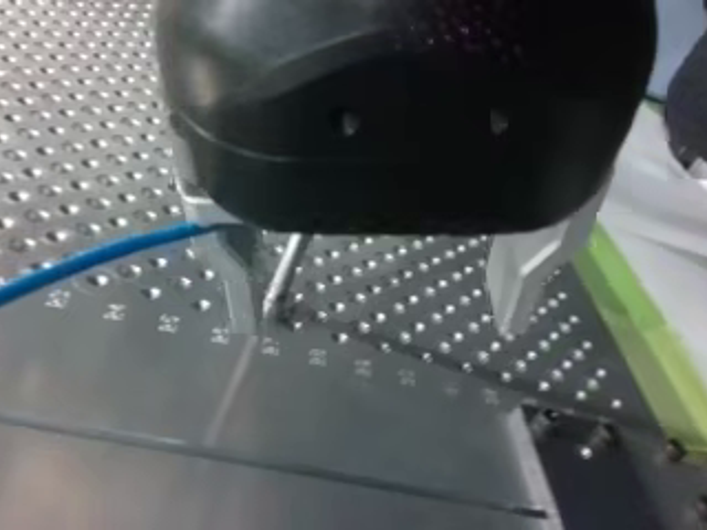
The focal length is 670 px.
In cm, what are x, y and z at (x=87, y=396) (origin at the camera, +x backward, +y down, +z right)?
(-21.1, 4.2, -8.5)

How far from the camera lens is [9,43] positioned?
37.2 cm

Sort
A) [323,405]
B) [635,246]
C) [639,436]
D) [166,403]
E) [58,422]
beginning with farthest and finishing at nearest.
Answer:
[635,246]
[639,436]
[323,405]
[166,403]
[58,422]

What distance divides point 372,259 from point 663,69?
2.761ft

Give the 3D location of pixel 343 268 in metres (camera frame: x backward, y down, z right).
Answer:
(-0.324, 0.002, -0.005)

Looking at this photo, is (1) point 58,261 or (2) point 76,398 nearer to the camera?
(2) point 76,398

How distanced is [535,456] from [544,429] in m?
0.01

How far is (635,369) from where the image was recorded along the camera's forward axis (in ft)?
1.16

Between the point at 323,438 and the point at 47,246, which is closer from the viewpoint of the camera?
the point at 323,438

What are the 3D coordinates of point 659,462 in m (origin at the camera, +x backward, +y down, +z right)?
(-0.298, 0.087, 0.134)

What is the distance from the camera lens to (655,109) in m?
0.92

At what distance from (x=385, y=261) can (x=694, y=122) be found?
653mm

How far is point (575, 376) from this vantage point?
1.073 ft

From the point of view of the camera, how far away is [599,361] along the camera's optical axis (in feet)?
1.14

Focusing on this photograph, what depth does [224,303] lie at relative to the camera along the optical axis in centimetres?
27.1

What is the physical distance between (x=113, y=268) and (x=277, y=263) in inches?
2.92

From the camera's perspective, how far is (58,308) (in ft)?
0.77

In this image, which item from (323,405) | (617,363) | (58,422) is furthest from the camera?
(617,363)

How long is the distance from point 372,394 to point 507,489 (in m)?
0.06

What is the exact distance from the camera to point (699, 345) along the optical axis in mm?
402

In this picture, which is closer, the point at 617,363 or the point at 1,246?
the point at 1,246

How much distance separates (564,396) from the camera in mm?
310

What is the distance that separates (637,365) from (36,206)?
0.30m
